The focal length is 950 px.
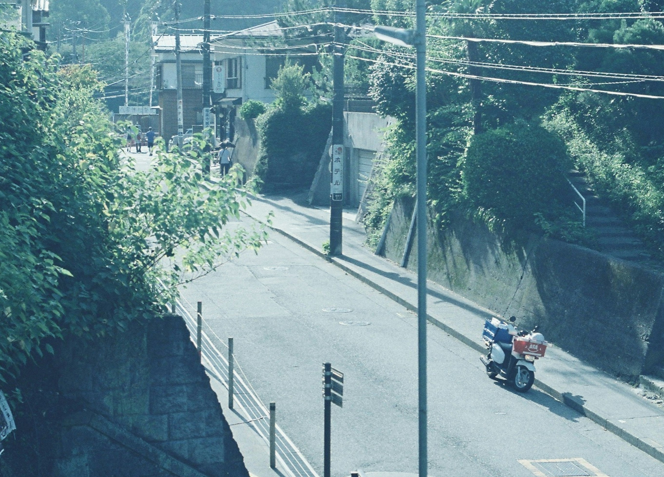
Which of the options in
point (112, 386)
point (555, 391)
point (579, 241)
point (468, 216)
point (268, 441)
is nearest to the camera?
point (112, 386)

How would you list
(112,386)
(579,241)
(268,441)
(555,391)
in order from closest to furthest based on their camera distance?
(112,386) → (268,441) → (555,391) → (579,241)

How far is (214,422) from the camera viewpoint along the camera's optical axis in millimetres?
11144

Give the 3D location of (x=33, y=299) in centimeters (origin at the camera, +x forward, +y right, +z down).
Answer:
(822, -258, 53)

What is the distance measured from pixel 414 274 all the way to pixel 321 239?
239 inches

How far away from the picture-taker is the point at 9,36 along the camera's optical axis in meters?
12.0

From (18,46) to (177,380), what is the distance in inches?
185

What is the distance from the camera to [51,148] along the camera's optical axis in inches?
440

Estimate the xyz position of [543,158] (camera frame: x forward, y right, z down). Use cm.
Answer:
(2335, 518, -195)

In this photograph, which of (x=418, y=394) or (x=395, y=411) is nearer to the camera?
(x=418, y=394)

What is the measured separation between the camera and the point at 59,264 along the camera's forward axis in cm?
1050

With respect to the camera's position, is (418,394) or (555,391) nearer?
(418,394)

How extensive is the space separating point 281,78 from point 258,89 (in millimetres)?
14159

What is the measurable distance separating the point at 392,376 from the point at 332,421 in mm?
2430

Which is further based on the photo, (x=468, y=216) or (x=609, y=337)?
(x=468, y=216)

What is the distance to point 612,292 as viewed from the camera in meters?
19.7

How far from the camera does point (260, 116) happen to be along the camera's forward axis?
149ft

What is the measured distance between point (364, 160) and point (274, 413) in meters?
24.8

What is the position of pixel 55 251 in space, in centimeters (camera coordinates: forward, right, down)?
(1057, -307, 15)

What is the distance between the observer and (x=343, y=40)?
97.6ft

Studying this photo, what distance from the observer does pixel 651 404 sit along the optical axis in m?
17.2

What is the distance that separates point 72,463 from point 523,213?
611 inches

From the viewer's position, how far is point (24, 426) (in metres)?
10.2
